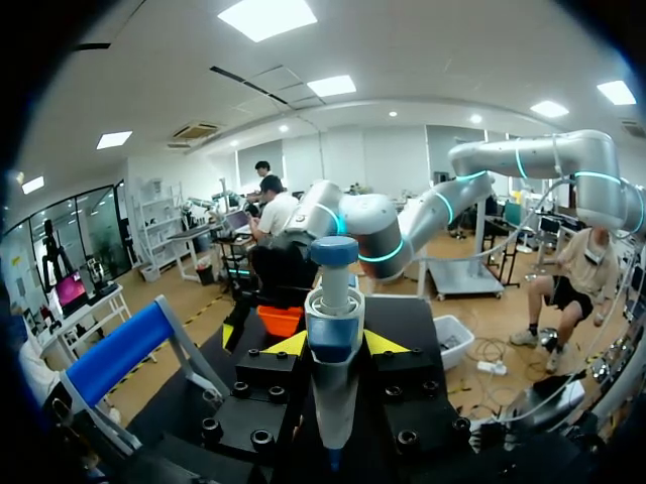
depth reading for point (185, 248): 4.13 m.
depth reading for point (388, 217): 0.35 m.
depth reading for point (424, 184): 4.71 m.
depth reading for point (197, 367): 0.45 m.
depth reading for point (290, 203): 1.96 m.
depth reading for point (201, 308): 2.14 m.
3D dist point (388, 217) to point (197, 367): 0.62 m.
